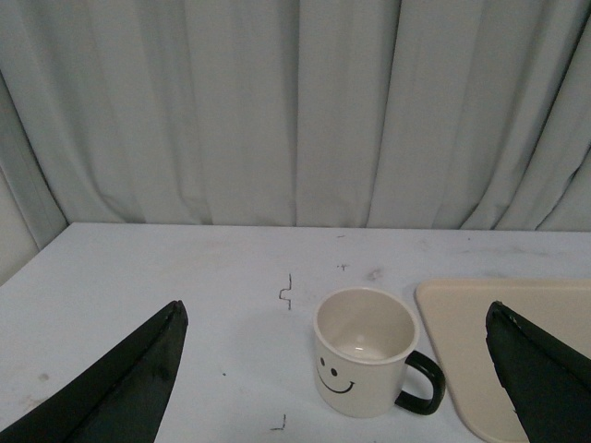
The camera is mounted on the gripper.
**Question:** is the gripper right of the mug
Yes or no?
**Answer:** no

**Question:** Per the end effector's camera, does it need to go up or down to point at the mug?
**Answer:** down

